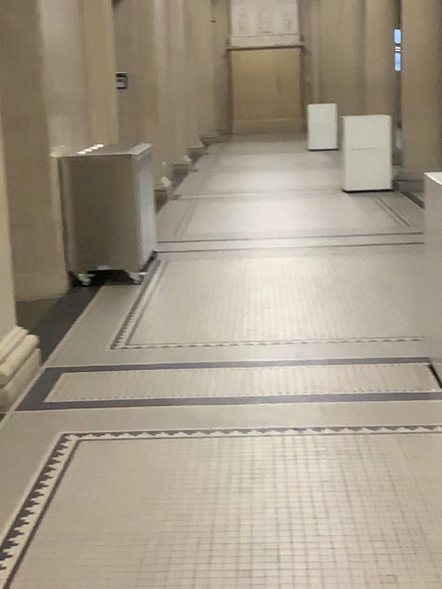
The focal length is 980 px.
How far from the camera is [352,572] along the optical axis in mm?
3031

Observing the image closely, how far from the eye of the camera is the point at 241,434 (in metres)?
4.25

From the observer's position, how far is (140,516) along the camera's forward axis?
3473 mm

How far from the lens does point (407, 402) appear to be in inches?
180

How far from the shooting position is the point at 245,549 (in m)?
3.21
